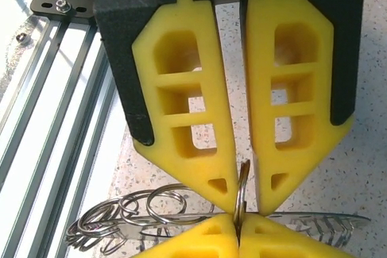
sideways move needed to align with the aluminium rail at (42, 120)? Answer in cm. 17.3 cm left
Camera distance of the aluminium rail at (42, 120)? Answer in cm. 27.4 cm
